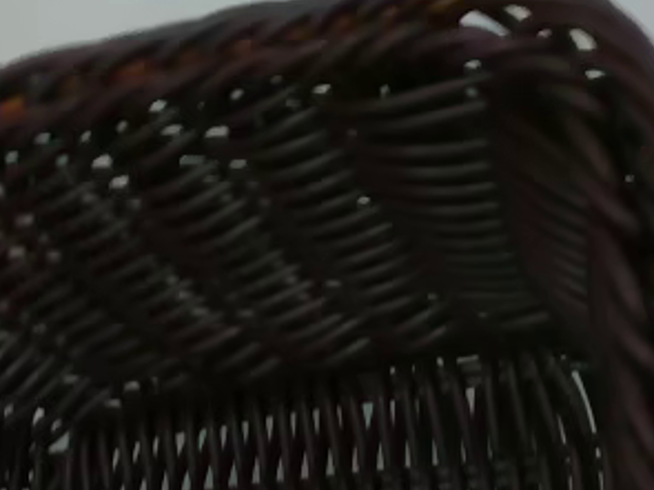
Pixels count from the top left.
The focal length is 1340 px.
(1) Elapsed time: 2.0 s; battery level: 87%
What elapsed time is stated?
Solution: The stated elapsed time is 2.0 s.
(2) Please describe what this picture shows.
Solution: The picture shows a slightly blurred close-up of a dark woven wicker object, resembling a basket, with a braided rim and pale light visible through the gaps in its weave.
(3) Judging by depth only, is point x=98, y=3 nearer to the viewer than point x=586, y=384?
Solution: no
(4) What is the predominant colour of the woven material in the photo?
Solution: Very dark brown, nearly black
(5) Distance, point x=351, y=415 to the basket at x=276, y=422?
Solution: 0.021 m
(6) What's the depth of point x=411, y=373 in this frame?
Solution: 0.352 m
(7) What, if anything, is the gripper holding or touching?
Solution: No gripper is visible
(8) Looking at this photo, what's the depth of the basket at x=276, y=422?
Solution: 0.356 m
